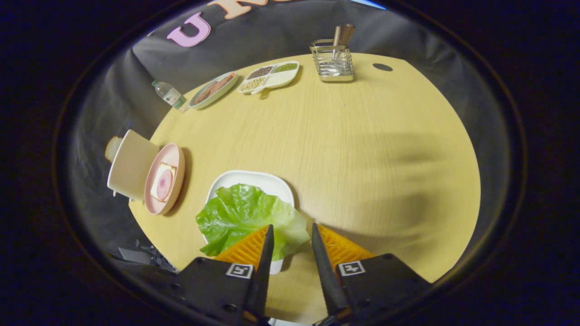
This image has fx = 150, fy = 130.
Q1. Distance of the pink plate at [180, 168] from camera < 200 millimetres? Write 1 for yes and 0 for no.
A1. 0

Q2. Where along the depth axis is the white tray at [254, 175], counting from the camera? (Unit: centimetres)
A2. 20.8 centimetres

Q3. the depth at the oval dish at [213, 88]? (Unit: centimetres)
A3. 39.3 centimetres

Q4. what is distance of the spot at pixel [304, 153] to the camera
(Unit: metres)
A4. 0.213 metres

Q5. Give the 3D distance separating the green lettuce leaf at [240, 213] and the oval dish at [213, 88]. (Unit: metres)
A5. 0.494 metres

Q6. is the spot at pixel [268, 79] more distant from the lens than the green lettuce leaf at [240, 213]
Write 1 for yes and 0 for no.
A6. 1

